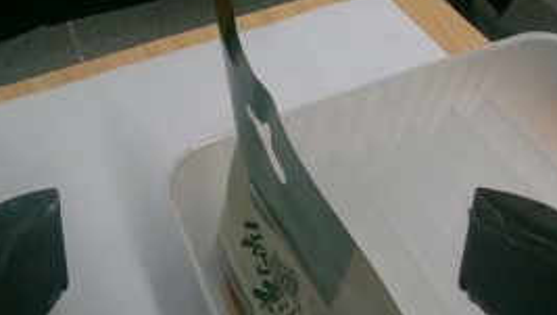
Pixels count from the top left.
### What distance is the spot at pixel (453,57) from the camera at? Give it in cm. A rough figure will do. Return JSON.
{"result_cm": 25}

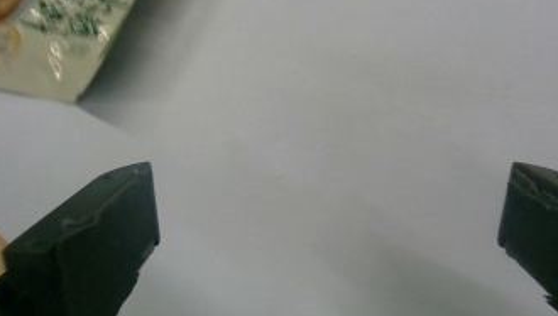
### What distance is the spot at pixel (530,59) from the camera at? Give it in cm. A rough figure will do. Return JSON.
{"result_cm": 17}

